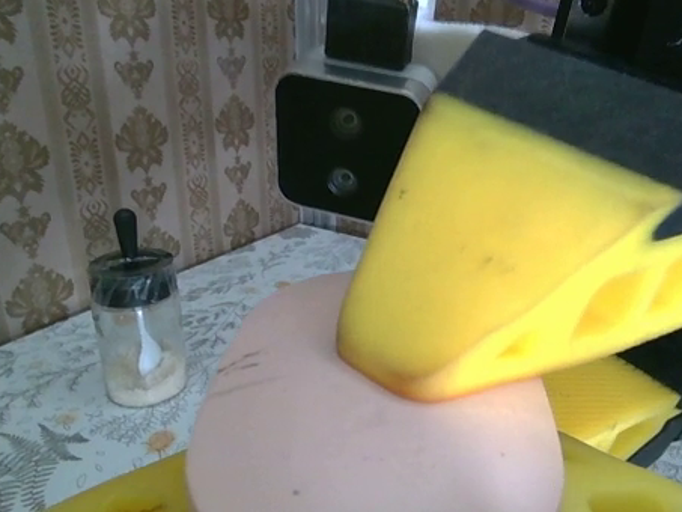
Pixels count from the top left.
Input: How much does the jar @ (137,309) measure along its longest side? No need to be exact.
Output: 115 mm
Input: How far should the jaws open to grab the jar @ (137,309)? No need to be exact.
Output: 61 mm
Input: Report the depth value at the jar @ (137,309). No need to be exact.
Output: 425 mm
